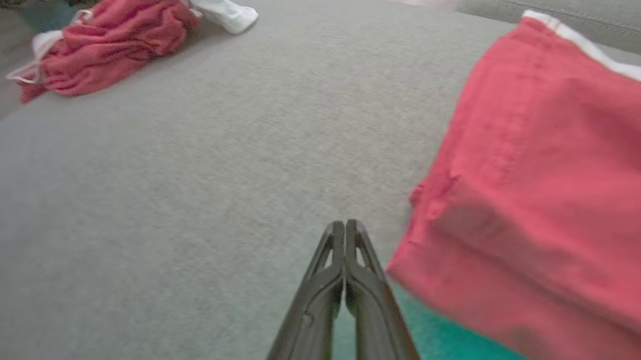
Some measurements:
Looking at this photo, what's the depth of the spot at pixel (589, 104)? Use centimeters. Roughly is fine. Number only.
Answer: 10
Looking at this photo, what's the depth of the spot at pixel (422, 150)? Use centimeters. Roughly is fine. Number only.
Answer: 17
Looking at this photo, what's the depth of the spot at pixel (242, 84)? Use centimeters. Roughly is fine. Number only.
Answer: 25
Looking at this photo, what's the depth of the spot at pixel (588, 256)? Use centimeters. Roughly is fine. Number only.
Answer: 8
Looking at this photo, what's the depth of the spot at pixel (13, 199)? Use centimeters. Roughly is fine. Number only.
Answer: 22
